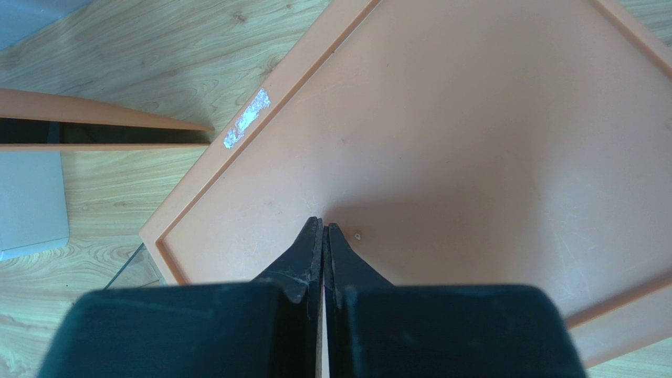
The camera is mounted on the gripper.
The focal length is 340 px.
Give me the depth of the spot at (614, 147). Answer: 108 millimetres.
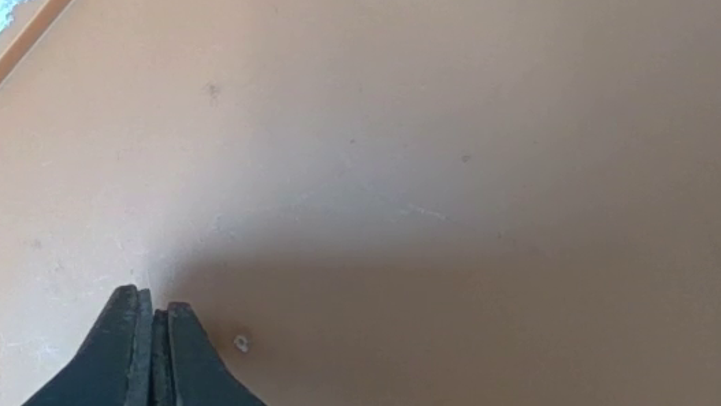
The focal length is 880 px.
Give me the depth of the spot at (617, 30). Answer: 120 millimetres.
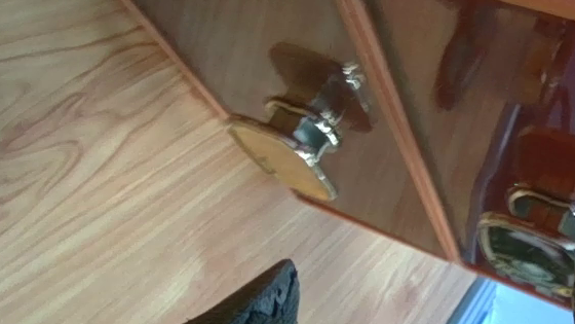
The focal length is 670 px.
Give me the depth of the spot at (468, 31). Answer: 104 millimetres.
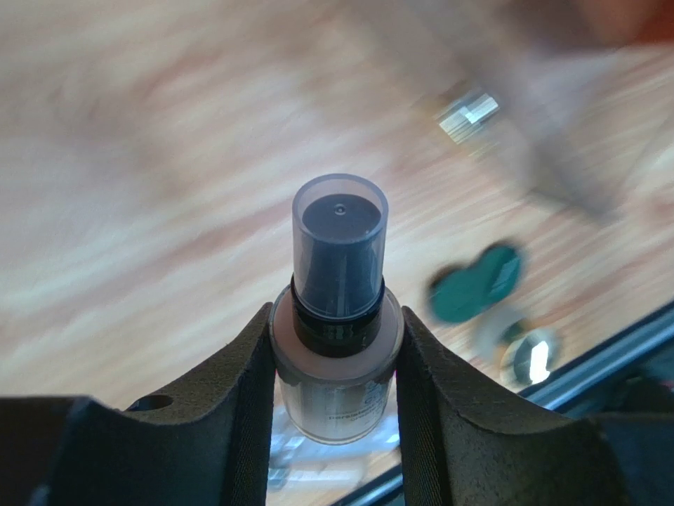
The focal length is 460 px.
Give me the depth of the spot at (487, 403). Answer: 74 millimetres.
